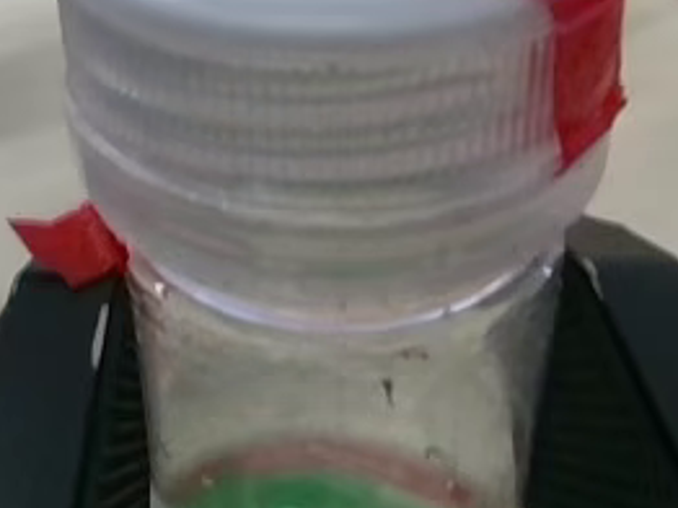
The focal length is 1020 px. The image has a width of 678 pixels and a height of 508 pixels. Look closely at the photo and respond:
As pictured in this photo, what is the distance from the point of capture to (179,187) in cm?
6.4

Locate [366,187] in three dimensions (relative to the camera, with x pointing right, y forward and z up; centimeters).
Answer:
(0.2, 6.2, 0.4)

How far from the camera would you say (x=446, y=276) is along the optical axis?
0.224ft

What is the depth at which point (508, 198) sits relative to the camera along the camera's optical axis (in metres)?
0.066

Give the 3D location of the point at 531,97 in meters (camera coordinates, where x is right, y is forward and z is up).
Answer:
(0.012, 0.063, 0.010)

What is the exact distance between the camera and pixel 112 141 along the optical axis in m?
0.065

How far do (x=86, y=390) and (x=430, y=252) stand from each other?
0.077 feet

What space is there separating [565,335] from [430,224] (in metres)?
0.021

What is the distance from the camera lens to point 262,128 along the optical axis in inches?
2.35

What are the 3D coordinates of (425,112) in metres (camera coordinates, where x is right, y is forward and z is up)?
(0.005, 0.060, 0.008)

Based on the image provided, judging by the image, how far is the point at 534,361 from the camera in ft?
0.264

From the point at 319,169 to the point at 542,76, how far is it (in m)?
0.015

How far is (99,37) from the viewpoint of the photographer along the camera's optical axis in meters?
0.062

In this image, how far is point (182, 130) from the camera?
0.061 metres

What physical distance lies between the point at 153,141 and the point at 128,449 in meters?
0.023

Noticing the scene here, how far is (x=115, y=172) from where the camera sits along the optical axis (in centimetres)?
6.7
